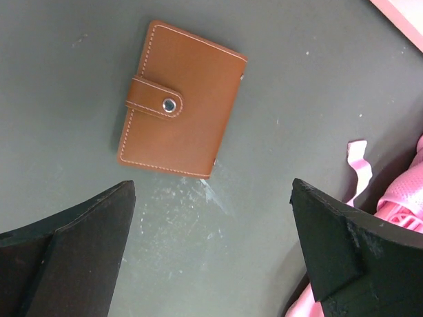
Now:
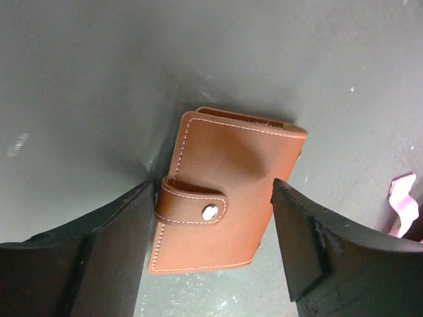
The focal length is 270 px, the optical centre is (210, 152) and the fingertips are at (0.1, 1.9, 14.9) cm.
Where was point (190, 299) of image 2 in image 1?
[182, 221]
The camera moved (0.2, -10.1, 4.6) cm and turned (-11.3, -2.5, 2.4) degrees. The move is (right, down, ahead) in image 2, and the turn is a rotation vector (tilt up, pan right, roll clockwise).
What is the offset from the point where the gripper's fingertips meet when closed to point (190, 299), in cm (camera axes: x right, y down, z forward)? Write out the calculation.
In image 1: (182, 221)
Lens distortion: small
Corrected for the turn = (182, 221) rotated by (11.3, 2.5, -2.4) degrees = (196, 167)
Parallax in y = 167 - 299 = -132 px
Pixels from centre = 167 - 152 = 15 px
Depth = (focal length * move down - pixels from centre * move ahead) / parallax = (270 * (-10.1) - 15 * 4.6) / (-132) = (-2727 - 69) / (-132) = -2796 / (-132) = 21.2 cm
Right of the camera = (x - centre x) * depth / focal length = (190 - 210) * 21.2 / 270 = -1.6 cm
Down from the camera = (y - centre y) * depth / focal length = (299 - 152) * 21.2 / 270 = 11.5 cm
Offset = (right, down, depth) - fingertips = (-1.6, 11.5, 21.2) - (0.1, 1.9, 14.9) = (-1.7, 9.6, 6.3) cm
Is that point where the fingertips would close? no
